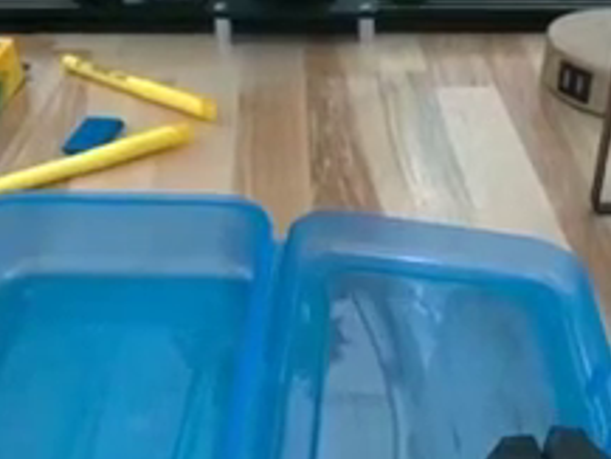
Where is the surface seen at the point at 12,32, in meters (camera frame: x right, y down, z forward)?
(-0.211, -0.143, 0.738)

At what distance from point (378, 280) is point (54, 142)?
0.795 ft

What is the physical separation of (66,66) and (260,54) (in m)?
0.134

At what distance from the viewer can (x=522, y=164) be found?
0.546 m

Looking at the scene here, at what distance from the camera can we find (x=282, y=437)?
34.7 centimetres

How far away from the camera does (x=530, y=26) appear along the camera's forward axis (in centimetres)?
73.9

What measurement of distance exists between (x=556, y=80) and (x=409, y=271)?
0.842 ft

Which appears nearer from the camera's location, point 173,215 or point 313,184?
point 173,215

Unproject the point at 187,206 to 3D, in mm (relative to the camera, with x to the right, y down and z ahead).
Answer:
(-52, -9, 437)

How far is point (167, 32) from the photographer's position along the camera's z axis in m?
0.740

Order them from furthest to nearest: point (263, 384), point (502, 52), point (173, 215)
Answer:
point (502, 52), point (173, 215), point (263, 384)

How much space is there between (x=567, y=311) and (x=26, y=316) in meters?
0.241

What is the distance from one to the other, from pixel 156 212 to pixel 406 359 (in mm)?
135

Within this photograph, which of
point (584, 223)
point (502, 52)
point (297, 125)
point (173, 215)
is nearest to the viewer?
point (173, 215)

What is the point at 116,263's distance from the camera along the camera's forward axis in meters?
0.451

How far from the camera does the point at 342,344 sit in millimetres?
400

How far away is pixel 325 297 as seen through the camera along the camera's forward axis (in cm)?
42.3

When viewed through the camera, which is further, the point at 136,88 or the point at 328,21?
the point at 328,21

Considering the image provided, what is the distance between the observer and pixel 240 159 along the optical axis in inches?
22.04

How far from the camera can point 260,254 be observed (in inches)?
16.45

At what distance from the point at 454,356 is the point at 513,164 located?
19.0 centimetres

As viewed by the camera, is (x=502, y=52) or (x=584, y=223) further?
(x=502, y=52)

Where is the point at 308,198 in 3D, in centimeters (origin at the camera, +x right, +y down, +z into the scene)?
(0.4, -1.6, 51.8)
